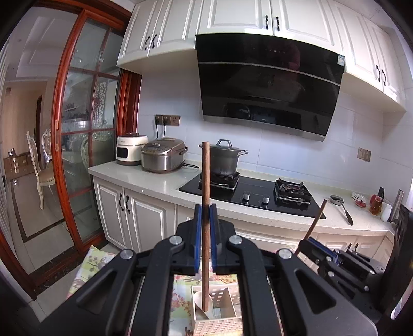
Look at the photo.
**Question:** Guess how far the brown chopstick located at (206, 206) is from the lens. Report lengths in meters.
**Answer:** Around 0.128 m

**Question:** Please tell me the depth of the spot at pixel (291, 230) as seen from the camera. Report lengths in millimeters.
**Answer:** Around 623 mm

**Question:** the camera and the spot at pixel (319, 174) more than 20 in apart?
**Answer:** Yes

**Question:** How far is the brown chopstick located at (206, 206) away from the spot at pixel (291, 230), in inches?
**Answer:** Around 26.8 in

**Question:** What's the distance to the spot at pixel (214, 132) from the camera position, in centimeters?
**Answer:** Around 122.4 cm

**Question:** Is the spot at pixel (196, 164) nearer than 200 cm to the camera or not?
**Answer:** Yes

